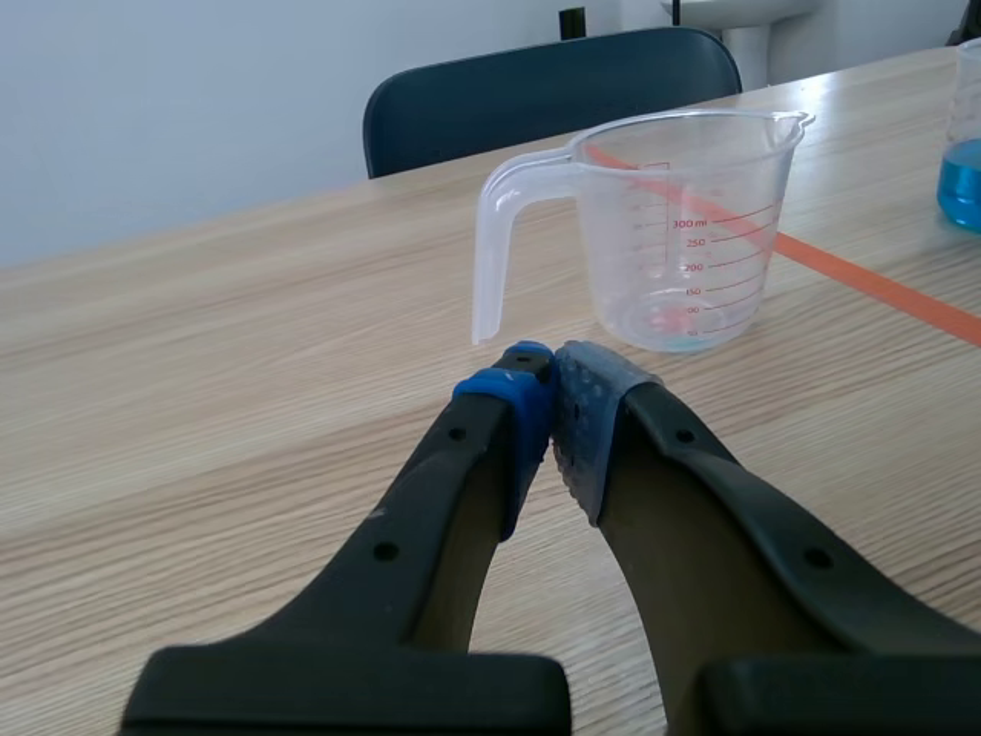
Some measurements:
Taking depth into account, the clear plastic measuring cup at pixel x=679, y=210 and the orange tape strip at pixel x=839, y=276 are 139 mm apart.
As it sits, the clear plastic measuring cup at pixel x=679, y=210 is 87 mm tall.
